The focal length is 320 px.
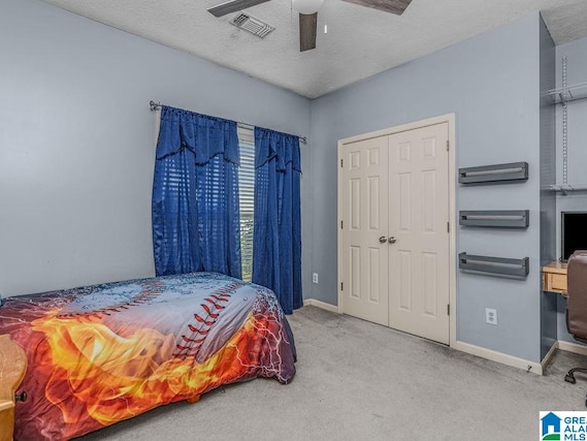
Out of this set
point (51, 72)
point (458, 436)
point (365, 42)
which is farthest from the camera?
point (365, 42)

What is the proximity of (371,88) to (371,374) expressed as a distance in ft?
9.42

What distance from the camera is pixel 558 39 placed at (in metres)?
2.82

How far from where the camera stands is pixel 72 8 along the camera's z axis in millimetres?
2400

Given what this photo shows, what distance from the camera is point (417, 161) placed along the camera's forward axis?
317cm

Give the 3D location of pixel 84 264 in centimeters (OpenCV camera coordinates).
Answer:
(-167, 35, 251)

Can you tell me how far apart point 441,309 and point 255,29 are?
297 centimetres

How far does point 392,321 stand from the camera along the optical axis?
3.38 metres

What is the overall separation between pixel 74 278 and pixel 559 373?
12.4ft

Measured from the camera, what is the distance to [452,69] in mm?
2936

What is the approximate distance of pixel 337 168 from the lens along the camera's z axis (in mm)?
3915

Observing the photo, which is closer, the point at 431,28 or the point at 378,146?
the point at 431,28

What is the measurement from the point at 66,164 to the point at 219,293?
156 centimetres

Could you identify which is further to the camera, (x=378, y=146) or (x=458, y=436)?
(x=378, y=146)

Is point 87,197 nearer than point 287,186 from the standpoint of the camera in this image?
Yes

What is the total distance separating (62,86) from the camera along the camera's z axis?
2402mm

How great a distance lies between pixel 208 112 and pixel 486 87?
2.54m

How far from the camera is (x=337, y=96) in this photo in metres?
3.94

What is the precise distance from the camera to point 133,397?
1738mm

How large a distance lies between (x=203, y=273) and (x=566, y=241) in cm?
316

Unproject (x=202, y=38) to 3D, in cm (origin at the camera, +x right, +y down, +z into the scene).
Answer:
(-80, -160, 280)

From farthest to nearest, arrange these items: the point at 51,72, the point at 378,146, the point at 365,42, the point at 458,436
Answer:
the point at 378,146 → the point at 365,42 → the point at 51,72 → the point at 458,436

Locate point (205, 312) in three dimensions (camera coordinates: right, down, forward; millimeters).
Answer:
(-561, 586, 2030)
